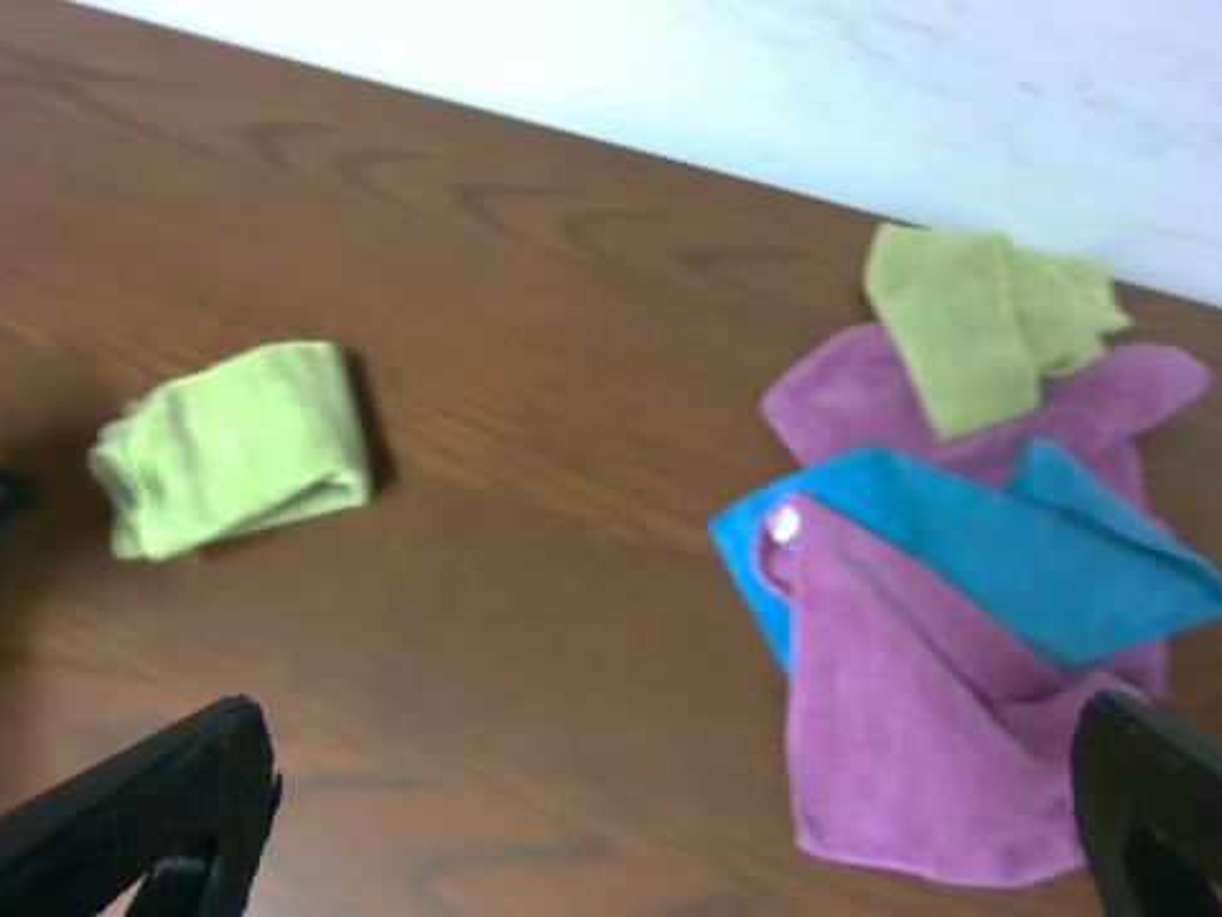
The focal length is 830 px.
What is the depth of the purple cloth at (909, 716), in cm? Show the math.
Real size ~ 16.5 cm
Endpoints: (829, 857), (974, 605)
Size in the image = sqrt((974 - 829)**2 + (857 - 605)**2) = 291 px
Distance = focal length * real size / size in the image = 830 * 16.5 / 291 = 47.1 cm
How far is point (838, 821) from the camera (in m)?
0.455
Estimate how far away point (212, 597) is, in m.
0.505
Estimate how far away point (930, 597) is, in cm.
49.3
